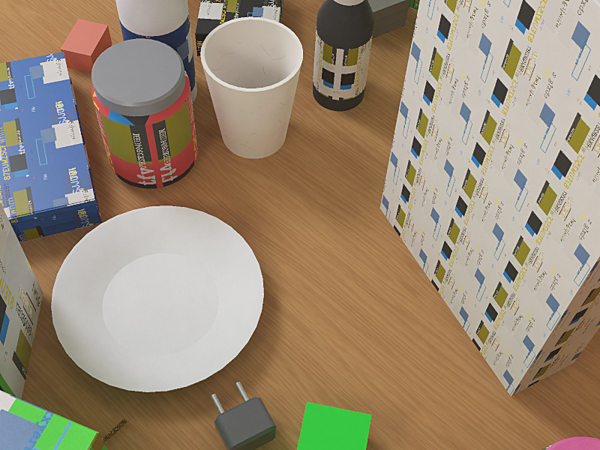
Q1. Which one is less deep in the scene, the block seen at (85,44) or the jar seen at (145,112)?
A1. The jar.

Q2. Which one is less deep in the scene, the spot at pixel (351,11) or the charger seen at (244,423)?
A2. The charger seen at (244,423).

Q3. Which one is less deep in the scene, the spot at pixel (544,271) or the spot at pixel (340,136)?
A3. The spot at pixel (544,271).

